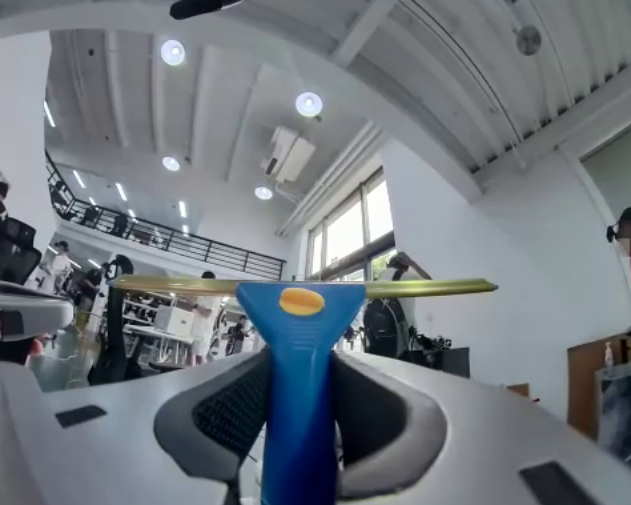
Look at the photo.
Prompt: Tell me the distance from the camera to point x=226, y=171. I need it in cm. Spell it out.
Response: Six hundred fifty centimetres

Prompt: How much distance separates the camera from point x=210, y=203? I need it in cm. Spell it out.
Response: Six hundred forty-three centimetres

Prompt: What's the range from the camera to point x=196, y=163? I need it in cm. Spell it out.
Response: Six hundred nine centimetres

